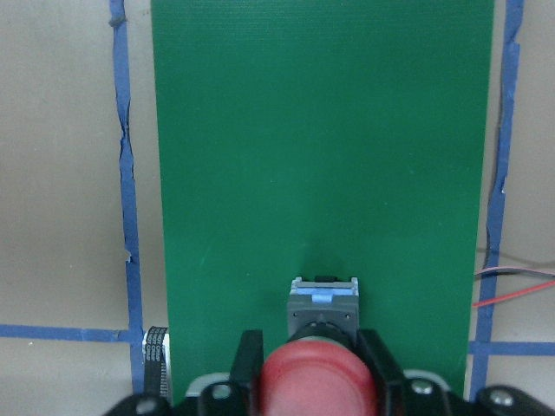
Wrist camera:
The spot at (75,295) is how far from the camera? Answer: 0.286 m
Find the distance between the spot at (456,366) and the camera. Answer: 0.197 m
camera to the spot at (115,371) distance pls Answer: 0.294 m
Determine whether the spot at (266,119) is positioned at a distance of less than 0.4 m from the camera. Reply YES or NO. Answer: YES
What depth does the camera see the spot at (383,170) at? Answer: 0.185 m
